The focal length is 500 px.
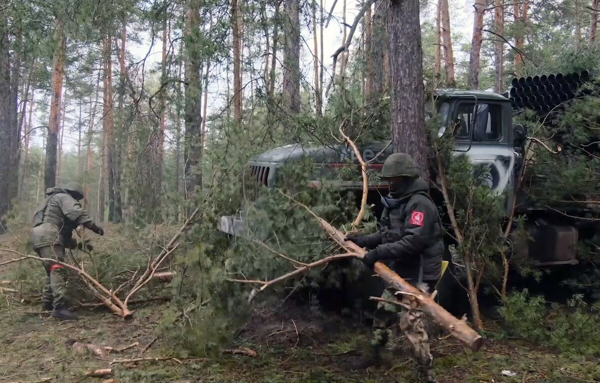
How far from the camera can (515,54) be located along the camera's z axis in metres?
19.1

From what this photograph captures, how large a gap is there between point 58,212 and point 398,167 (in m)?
4.18

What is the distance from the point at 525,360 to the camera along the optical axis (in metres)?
4.39

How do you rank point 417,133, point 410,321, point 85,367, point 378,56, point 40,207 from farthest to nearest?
point 378,56, point 40,207, point 417,133, point 85,367, point 410,321

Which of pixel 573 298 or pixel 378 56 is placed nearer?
pixel 573 298

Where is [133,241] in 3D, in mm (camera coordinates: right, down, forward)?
(-2033, 605, 6133)

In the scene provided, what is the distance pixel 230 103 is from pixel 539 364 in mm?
4368

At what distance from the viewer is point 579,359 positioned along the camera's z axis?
4.40m

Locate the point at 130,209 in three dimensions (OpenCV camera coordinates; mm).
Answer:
(-2184, 232, 6473)

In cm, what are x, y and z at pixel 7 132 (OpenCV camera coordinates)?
(-849, -171, 1456)

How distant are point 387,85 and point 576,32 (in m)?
20.1

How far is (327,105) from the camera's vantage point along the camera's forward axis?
585 cm

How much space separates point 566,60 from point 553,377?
193 inches

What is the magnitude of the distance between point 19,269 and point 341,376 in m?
4.26

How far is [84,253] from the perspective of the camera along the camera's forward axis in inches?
234

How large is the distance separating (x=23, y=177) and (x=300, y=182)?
76.4ft

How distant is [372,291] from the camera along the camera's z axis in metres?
5.02

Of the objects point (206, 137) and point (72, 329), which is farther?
point (206, 137)

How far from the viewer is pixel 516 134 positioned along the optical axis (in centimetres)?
649

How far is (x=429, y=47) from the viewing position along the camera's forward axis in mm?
28031

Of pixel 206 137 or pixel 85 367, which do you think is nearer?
pixel 85 367

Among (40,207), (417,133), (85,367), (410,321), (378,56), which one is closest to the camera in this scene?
(410,321)

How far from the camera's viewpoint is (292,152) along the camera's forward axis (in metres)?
5.30
